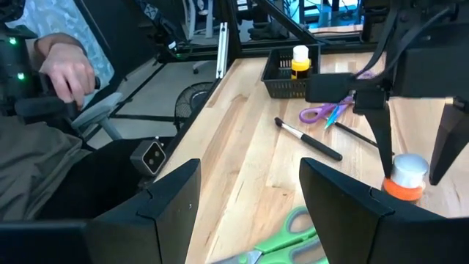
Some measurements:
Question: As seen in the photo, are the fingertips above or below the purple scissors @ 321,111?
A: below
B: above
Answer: A

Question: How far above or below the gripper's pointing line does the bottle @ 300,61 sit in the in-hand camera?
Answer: 1.9 cm up

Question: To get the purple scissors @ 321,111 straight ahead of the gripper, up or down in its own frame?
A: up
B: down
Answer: B

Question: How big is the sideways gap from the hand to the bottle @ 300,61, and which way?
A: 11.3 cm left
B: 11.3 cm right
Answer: B

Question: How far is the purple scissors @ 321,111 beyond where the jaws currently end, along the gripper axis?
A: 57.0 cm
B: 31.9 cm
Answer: B

